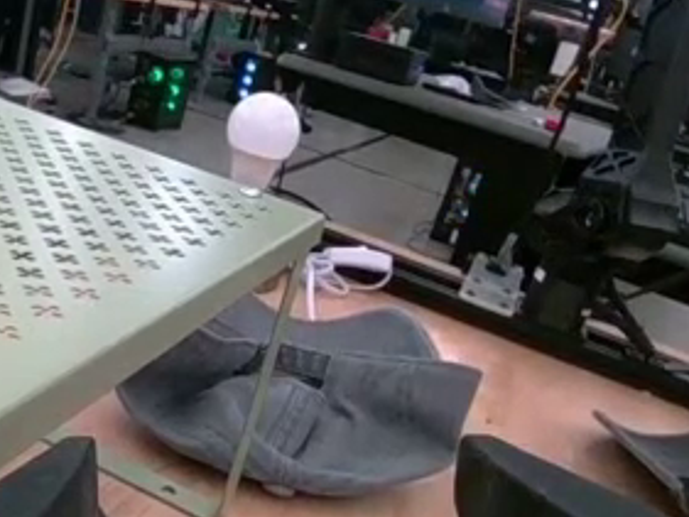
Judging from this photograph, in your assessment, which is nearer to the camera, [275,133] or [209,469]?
[209,469]

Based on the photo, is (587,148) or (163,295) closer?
(163,295)

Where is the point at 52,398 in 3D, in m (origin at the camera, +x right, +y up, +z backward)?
(-0.054, -0.026, -0.140)

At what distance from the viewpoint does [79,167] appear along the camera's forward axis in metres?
0.277

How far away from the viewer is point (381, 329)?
1.796ft

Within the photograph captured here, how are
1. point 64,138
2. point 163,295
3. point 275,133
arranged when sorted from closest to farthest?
point 163,295 → point 64,138 → point 275,133

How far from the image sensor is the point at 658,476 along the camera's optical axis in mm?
531

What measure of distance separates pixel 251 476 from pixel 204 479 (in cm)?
2.4

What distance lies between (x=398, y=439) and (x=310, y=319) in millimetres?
197

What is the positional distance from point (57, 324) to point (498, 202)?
3.346ft

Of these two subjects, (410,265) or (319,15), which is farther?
(319,15)

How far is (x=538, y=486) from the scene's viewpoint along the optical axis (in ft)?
0.294

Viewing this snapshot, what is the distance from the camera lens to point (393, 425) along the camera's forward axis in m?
0.456

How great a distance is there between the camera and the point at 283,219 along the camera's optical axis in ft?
0.974

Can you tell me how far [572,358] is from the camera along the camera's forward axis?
0.743 m

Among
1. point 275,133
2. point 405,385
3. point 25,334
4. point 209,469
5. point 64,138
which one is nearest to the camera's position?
point 25,334

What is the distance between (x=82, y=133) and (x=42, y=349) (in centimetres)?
19.6

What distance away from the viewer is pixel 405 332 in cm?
52.9

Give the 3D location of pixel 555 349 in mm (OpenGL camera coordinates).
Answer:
(183, -82, -746)

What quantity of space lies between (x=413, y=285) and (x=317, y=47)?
1.957 feet

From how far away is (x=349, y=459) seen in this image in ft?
1.393

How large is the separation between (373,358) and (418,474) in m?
0.092

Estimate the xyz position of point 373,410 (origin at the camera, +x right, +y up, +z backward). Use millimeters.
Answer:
(16, -89, -470)
